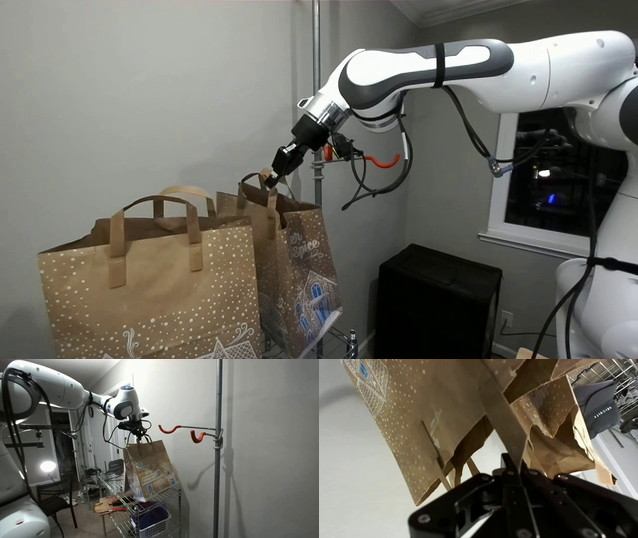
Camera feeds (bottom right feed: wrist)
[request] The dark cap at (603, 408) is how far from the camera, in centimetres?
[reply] 71.5 cm
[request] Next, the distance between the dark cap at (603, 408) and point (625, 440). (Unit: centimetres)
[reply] 161.7 cm
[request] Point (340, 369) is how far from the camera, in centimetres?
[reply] 56.8 cm
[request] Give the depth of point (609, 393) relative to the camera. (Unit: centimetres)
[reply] 68.1 cm
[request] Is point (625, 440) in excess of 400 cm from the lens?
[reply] no
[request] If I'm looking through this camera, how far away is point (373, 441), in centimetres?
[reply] 50.6 cm
